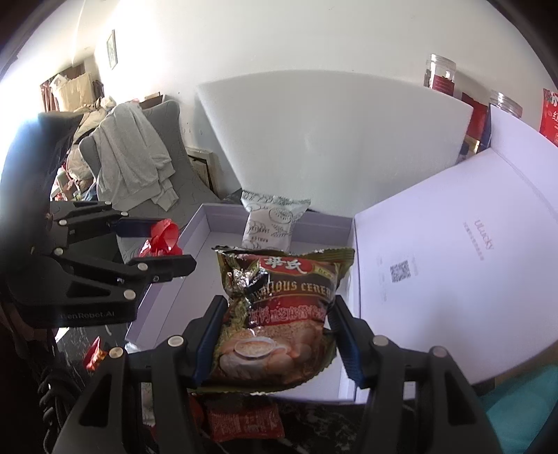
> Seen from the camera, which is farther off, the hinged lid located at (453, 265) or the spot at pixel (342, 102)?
the spot at pixel (342, 102)
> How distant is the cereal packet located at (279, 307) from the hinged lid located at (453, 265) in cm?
approximately 14.9 centimeters
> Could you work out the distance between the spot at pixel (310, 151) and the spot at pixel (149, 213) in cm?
approximately 72.9 centimeters
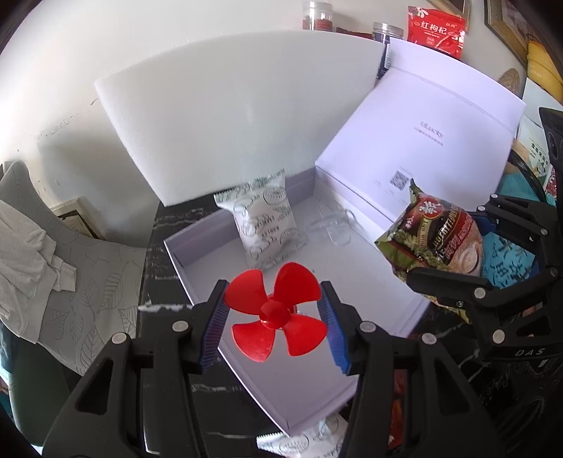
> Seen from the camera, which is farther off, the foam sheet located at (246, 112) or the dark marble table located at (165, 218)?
the dark marble table
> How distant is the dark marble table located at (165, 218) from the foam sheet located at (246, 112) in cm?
approximately 20.3 centimeters
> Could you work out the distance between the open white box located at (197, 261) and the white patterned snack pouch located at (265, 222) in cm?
approximately 10.4 centimeters
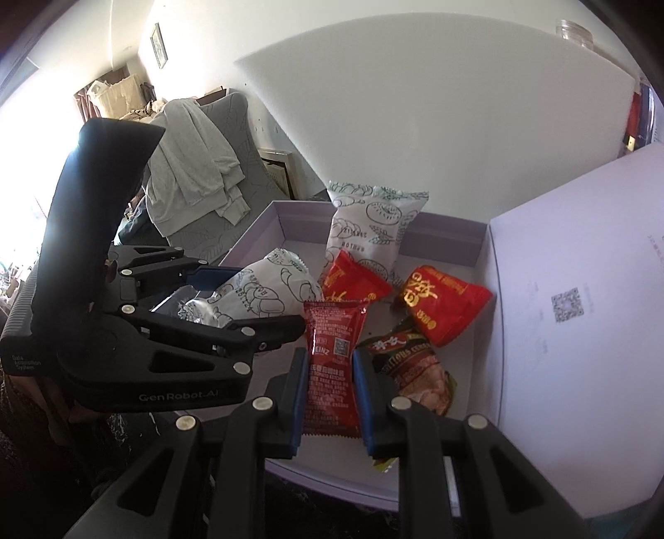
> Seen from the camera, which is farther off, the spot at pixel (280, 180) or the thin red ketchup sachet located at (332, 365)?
the spot at pixel (280, 180)
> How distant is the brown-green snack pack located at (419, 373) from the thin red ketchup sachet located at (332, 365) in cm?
approximately 5.6 centimeters
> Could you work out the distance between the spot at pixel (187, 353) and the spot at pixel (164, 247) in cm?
approximately 12.4 centimeters
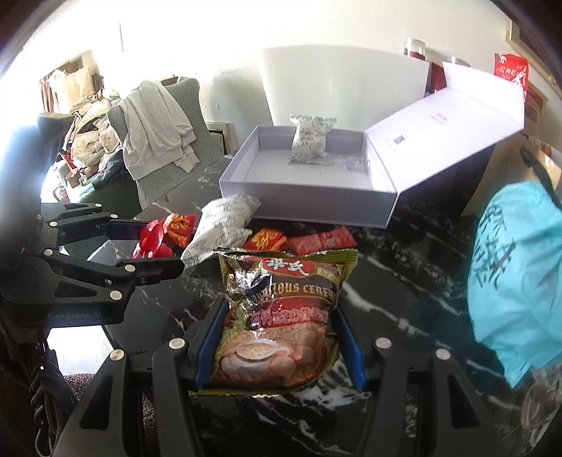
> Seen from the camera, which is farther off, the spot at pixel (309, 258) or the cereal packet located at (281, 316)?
the spot at pixel (309, 258)
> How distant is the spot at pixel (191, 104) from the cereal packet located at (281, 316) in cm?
approximately 103.8 centimeters
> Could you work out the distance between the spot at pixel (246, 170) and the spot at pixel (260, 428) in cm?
approximately 36.5 centimeters
